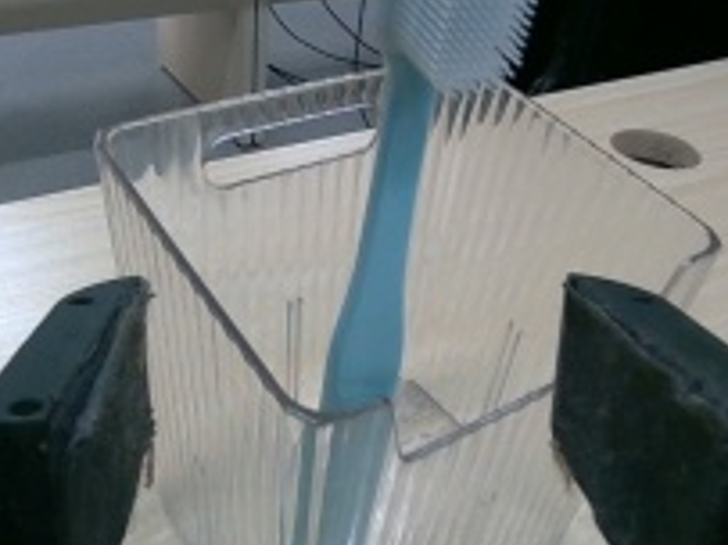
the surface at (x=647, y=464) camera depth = 84 mm.
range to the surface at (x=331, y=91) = 200 mm.
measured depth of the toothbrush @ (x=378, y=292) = 114 mm.
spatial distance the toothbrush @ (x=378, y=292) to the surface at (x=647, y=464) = 44 mm.
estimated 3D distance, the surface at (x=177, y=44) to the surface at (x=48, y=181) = 589 mm.
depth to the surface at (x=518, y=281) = 225 mm.
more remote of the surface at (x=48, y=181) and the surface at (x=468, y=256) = The surface at (x=48, y=181).
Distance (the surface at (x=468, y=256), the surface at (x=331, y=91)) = 68 mm.
